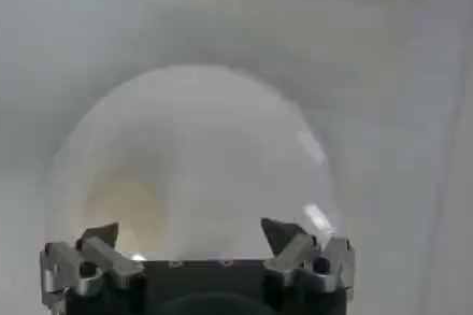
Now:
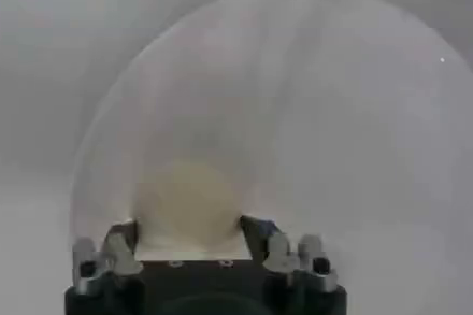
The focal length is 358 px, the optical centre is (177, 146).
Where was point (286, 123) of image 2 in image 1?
[191, 152]
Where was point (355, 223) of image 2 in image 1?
[238, 222]
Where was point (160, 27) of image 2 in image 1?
[108, 86]
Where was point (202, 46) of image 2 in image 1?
[135, 101]
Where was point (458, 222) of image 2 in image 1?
[306, 221]
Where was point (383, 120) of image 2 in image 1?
[256, 153]
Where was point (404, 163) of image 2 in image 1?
[270, 182]
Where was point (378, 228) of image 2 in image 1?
[254, 225]
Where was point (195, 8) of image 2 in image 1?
[132, 74]
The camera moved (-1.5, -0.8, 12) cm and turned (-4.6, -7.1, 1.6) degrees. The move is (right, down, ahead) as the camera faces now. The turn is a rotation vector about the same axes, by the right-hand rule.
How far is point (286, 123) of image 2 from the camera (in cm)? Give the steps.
In image 1: (191, 152)
Lens distortion: small
With the camera's turn undone = (191, 152) rotated by (4.6, 7.1, -1.6) degrees = (236, 122)
Parallax in x = 236 - 286 = -50 px
Pixels from centre = 236 - 177 = 59 px
Depth = (focal length * move right - pixels from centre * move ahead) / parallax = (358 * (-1.5) - 59 * 12) / (-50) = (-537 - 708) / (-50) = -1245 / (-50) = 24.9 cm
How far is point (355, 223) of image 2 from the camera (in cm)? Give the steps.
In image 1: (238, 222)
Lens distortion: small
With the camera's turn undone = (238, 222) rotated by (4.6, 7.1, -1.6) degrees = (285, 192)
Parallax in x = 285 - 355 = -70 px
Pixels from centre = 285 - 177 = 108 px
Depth = (focal length * move right - pixels from centre * move ahead) / parallax = (358 * (-1.5) - 108 * 12) / (-70) = (-537 - 1296) / (-70) = -1833 / (-70) = 26.2 cm
